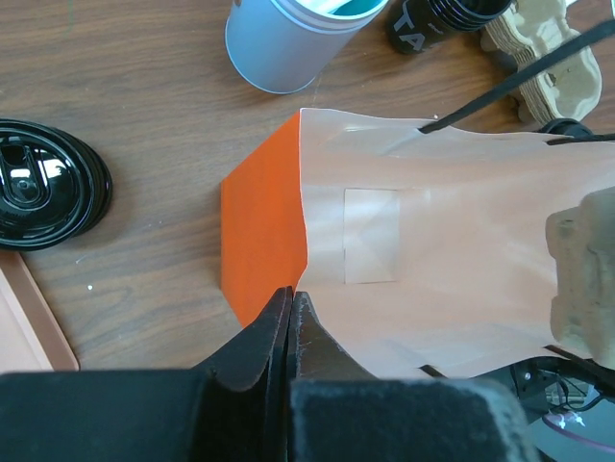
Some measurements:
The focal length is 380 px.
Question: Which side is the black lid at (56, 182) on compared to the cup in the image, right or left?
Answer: left

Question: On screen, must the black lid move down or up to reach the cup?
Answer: up

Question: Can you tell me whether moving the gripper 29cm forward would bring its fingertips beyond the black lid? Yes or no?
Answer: yes

